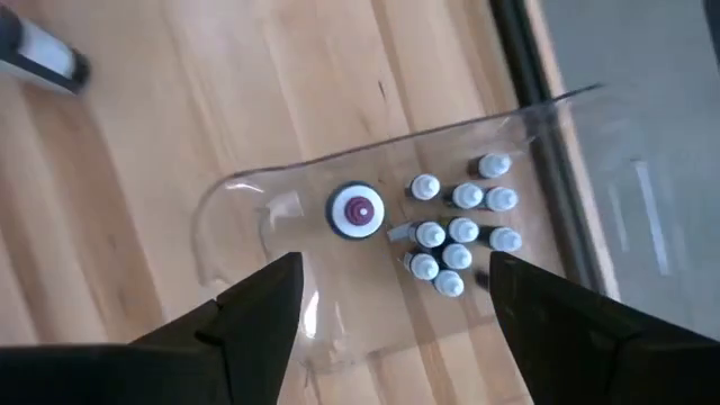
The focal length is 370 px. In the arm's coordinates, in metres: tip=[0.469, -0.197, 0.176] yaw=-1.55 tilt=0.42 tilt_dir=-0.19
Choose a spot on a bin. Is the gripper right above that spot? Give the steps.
Bin: pixel (243, 197)
Where the gripper would land: (359, 236)
Gap right in the picture ≈ -0.089 m
Gap up in the picture ≈ 0.031 m
Picture right, in the arm's axes = (cos(yaw), sin(yaw)) = (cos(-1.55), sin(-1.55)) = (0.021, -1.000)
Picture up, in the arm's axes = (-sin(yaw), cos(yaw)) = (1.000, 0.021)
Move = gap right × picture right + gap up × picture up = -0.089 × (0.021, -1.000) + 0.031 × (1.000, 0.021) = (0.029, 0.090) m
New position = tip + move = (0.469, -0.197) + (0.029, 0.090) = (0.498, -0.107) m
Length of the move = √(0.029² + 0.090²) = 0.095 m
Lined up (within 0.02 m)? 0.095 ≥ 0.02, so no
